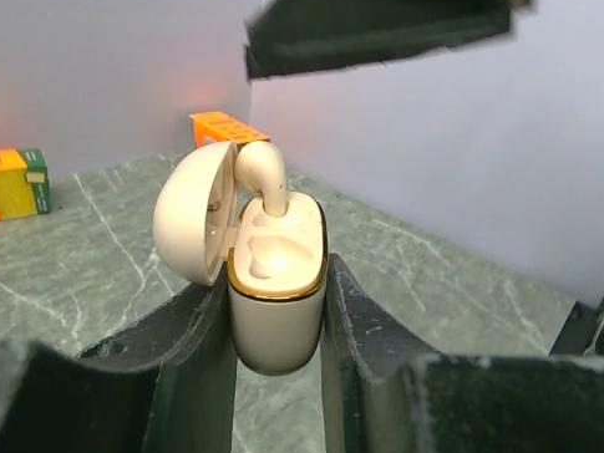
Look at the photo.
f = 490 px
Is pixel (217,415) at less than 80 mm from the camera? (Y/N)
N
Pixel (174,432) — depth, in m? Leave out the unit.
0.07
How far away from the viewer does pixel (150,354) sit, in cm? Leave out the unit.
7
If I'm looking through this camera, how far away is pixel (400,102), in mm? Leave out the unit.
788
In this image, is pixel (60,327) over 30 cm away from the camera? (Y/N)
Y
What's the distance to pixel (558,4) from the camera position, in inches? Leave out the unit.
24
